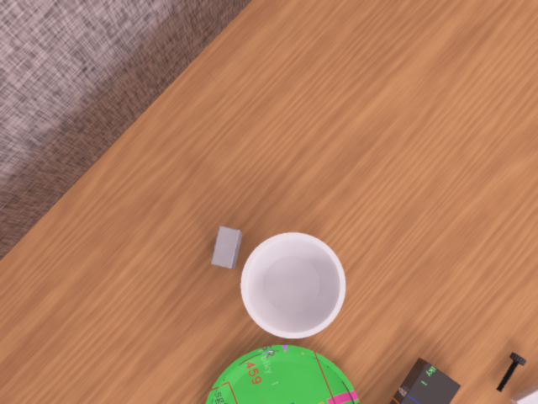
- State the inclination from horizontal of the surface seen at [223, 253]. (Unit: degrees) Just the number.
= 0
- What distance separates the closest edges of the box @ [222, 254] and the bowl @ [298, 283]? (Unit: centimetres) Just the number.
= 1.0
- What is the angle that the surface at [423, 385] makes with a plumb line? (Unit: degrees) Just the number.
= 90
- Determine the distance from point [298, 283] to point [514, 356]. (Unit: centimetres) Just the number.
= 21.2
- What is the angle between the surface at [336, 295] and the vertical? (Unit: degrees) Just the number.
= 10
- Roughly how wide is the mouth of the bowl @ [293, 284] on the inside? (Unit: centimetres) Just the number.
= 8.3
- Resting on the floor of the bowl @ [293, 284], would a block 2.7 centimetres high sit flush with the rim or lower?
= Yes
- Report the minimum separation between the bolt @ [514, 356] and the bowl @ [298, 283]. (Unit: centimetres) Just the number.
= 17.0
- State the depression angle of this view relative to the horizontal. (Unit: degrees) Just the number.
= 83
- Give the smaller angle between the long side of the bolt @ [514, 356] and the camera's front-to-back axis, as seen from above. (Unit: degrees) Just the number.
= 35
